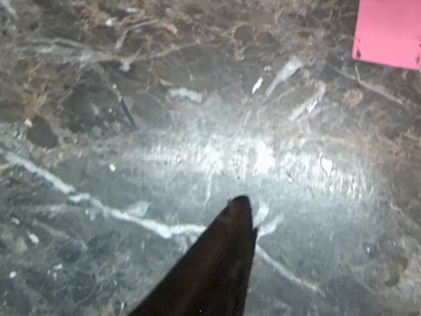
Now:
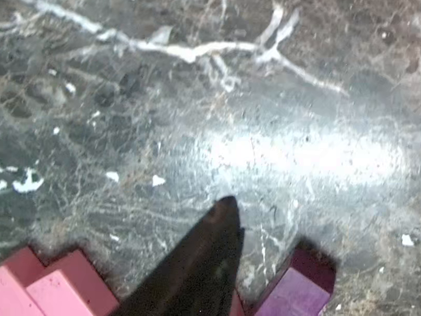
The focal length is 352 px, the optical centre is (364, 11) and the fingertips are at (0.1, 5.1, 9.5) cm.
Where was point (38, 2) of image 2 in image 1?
[8, 154]
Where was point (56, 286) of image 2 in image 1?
out of view
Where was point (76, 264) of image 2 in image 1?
out of view
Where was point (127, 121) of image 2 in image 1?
[91, 278]
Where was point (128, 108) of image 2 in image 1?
[94, 267]
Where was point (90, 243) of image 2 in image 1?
out of view
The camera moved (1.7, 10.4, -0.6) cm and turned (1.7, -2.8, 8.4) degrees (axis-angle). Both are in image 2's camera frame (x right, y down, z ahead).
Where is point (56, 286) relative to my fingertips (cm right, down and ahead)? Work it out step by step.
In image 1: out of view, so can't triangulate
Depth ≈ 20.8 cm
Right of the camera ≈ -18.4 cm
Down from the camera ≈ 15.2 cm
Offset = (right, down, depth) − fingertips = (-18.4, 15.2, 20.8) − (0.1, 5.1, 9.5) = (-18.5, 10.1, 11.3) cm
If I closed now, would that point be between the fingertips? no
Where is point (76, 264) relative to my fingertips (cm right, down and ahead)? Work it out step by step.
In image 1: out of view, so can't triangulate
Depth ≈ 21.4 cm
Right of the camera ≈ -17.7 cm
Down from the camera ≈ 14.4 cm
Offset = (right, down, depth) − fingertips = (-17.7, 14.4, 21.4) − (0.1, 5.1, 9.5) = (-17.8, 9.3, 11.9) cm
If I closed now, would that point be between the fingertips? no
